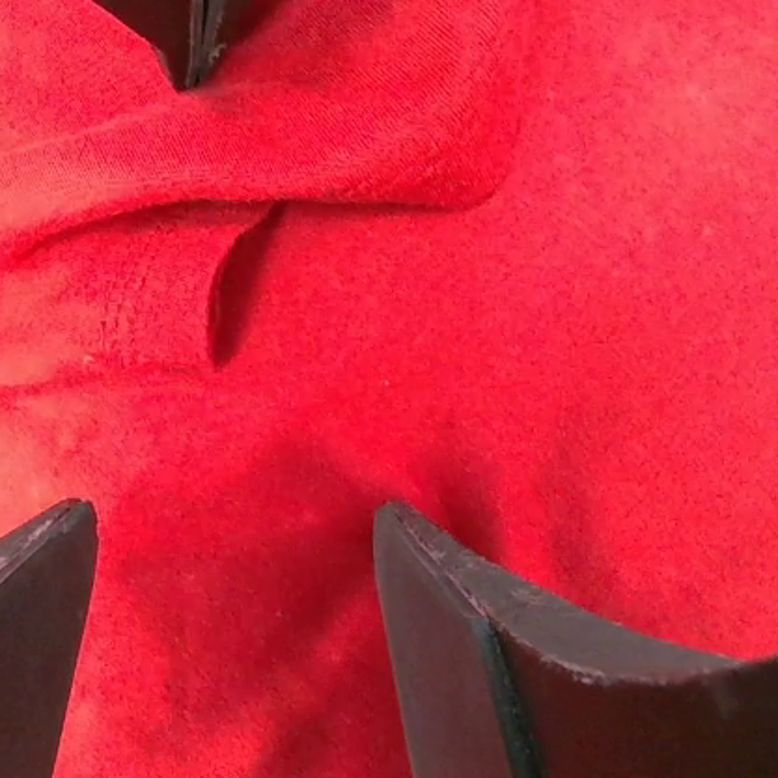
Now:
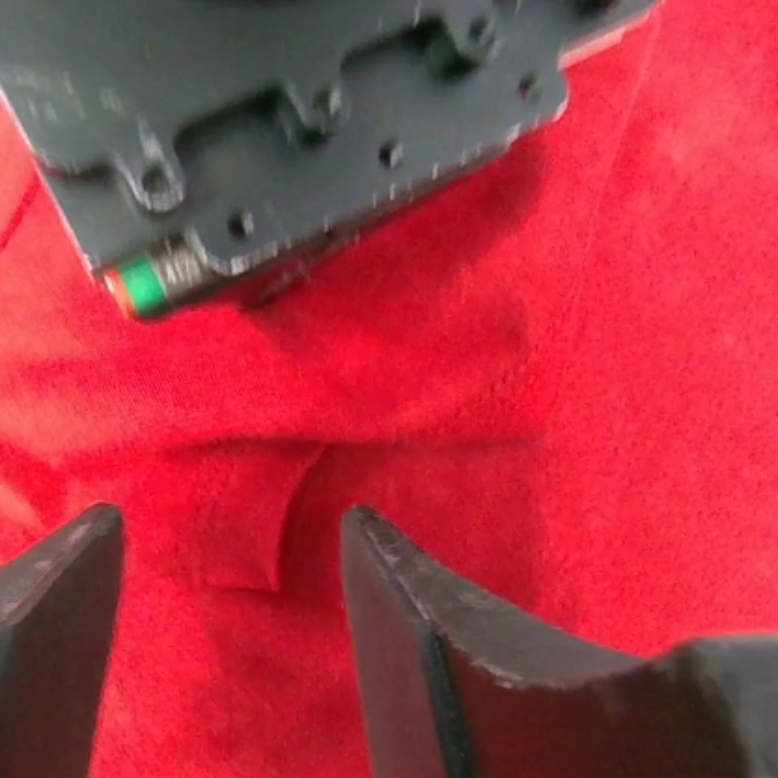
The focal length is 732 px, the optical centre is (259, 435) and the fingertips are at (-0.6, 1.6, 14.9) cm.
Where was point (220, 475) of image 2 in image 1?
[153, 245]
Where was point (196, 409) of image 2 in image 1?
[127, 173]
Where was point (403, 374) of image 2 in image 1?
[339, 128]
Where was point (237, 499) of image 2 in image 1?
[170, 270]
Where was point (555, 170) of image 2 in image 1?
out of view
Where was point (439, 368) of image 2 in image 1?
[376, 117]
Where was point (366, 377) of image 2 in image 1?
[300, 134]
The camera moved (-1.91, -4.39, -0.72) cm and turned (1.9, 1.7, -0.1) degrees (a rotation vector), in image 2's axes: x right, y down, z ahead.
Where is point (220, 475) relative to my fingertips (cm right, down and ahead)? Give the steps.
In image 1: (153, 245)
Lens distortion: small
Without the rotation = (153, 245) rotated by (-1.9, -1.7, 0.1) degrees = (132, 270)
Shift in y = 270 - 475 = -205 px
Pixels from centre = 270 - 435 = -165 px
Depth = (focal length · move down - pixels from centre · move ahead) / shift = (732 · (-4.39) - (-165) · (-0.72)) / (-205) = (-3213.48 - 118.8) / (-205) = -3332.28 / (-205) = 16.3 cm
Right of the camera = (x - centre x) · depth / focal length = (220 - 259) · 16.3 / 732 = -0.9 cm
Down from the camera = (y - centre y) · depth / focal length = (475 - 435) · 16.3 / 732 = 0.9 cm
Offset = (right, down, depth) - fingertips = (-0.9, 0.9, 16.3) - (-0.6, 1.6, 14.9) = (-0.3, -0.7, 1.4) cm
Would closing now pinch that exact spot? maybe
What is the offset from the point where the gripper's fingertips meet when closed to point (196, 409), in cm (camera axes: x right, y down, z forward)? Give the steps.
In image 1: (127, 173)
Lens distortion: small
Without the rotation = (127, 173) rotated by (-1.9, -1.7, 0.1) degrees = (106, 198)
Shift in y = 198 - 409 = -211 px
Pixels from centre = 198 - 435 = -237 px
Depth = (focal length · move down - pixels from centre · move ahead) / shift = (732 · (-4.39) - (-237) · (-0.72)) / (-211) = (-3213.48 - 170.64) / (-211) = -3384.12 / (-211) = 16.0 cm
Right of the camera = (x - centre x) · depth / focal length = (196 - 259) · 16.0 / 732 = -1.4 cm
Down from the camera = (y - centre y) · depth / focal length = (409 - 435) · 16.0 / 732 = -0.6 cm
Offset = (right, down, depth) - fingertips = (-1.4, -0.6, 16.0) - (-0.6, 1.6, 14.9) = (-0.8, -2.2, 1.1) cm
Would closing now pinch that exact spot? no
